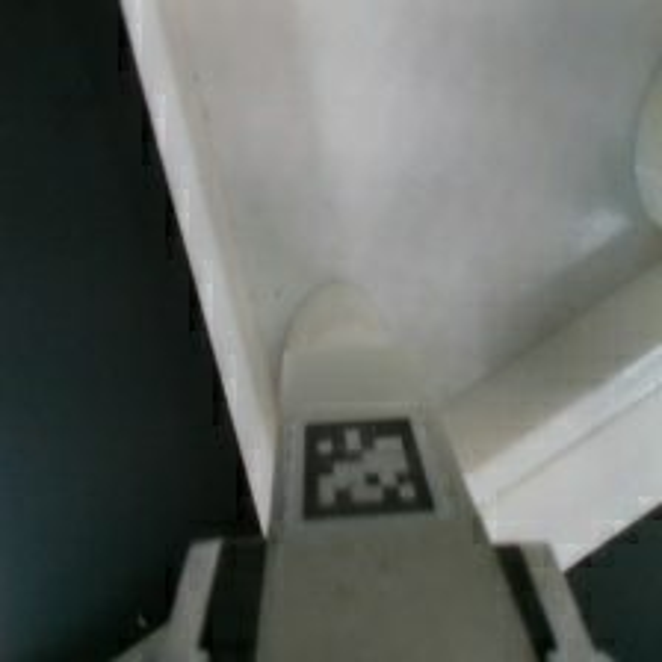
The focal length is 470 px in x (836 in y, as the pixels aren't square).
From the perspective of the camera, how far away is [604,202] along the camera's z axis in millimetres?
145

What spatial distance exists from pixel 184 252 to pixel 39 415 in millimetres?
51

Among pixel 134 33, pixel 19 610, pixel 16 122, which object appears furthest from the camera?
pixel 19 610

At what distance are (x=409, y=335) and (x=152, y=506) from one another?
0.085 metres

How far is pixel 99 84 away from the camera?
4.94 inches

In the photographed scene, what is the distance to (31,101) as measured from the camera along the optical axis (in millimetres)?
124

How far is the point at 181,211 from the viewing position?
0.348 ft

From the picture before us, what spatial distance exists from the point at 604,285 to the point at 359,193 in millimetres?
81

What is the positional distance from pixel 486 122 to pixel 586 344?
0.048 metres

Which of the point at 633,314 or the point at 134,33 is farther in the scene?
the point at 633,314

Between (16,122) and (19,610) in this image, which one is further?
(19,610)

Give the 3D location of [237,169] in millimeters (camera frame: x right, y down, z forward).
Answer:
(-28, -25, 132)

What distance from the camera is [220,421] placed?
0.471 ft

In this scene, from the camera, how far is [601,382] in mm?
127

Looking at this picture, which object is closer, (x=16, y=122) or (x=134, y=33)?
(x=134, y=33)

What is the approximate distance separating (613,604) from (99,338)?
181 millimetres

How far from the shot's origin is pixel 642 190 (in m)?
0.144

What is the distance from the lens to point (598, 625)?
171 millimetres

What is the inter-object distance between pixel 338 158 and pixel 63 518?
0.104 metres

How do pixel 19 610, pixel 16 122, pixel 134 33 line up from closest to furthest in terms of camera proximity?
1. pixel 134 33
2. pixel 16 122
3. pixel 19 610

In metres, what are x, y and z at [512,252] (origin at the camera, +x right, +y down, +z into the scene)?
(0.055, -0.013, 0.145)

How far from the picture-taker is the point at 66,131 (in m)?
0.126

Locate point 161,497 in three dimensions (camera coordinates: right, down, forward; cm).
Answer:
(-5.4, 3.0, 14.5)
